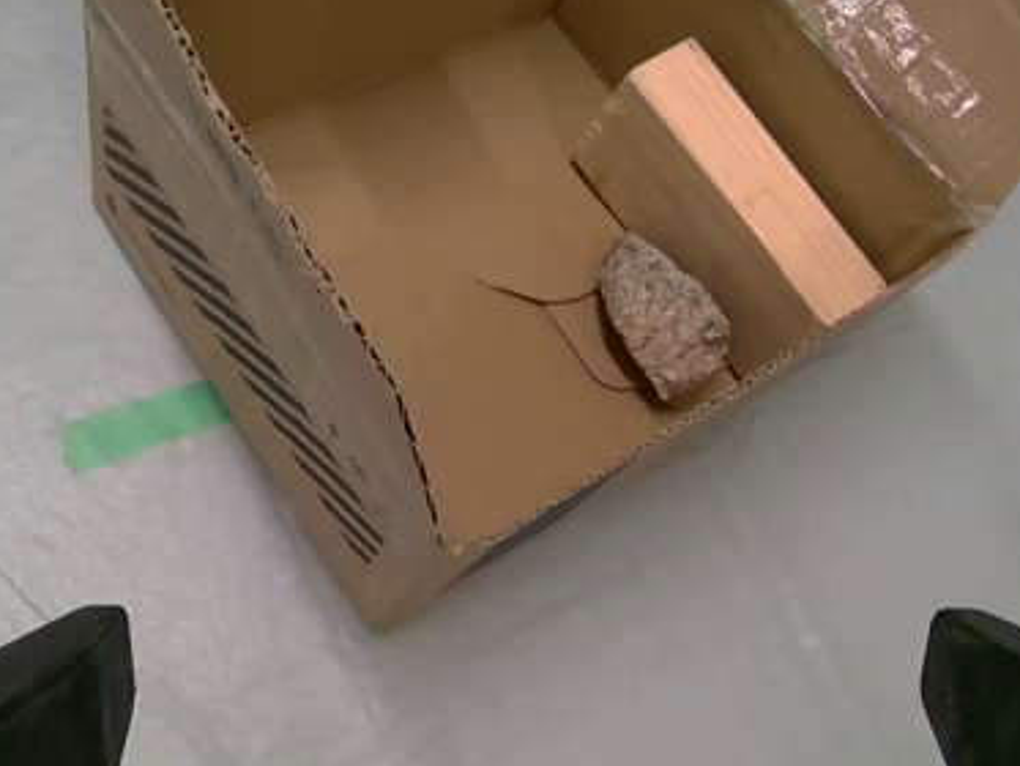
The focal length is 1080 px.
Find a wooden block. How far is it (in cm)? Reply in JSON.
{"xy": [682, 160], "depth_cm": 41.7}
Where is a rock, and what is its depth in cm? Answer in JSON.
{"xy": [668, 318], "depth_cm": 42.9}
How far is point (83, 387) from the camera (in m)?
0.39
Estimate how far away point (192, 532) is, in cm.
38.4
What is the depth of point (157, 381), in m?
0.40
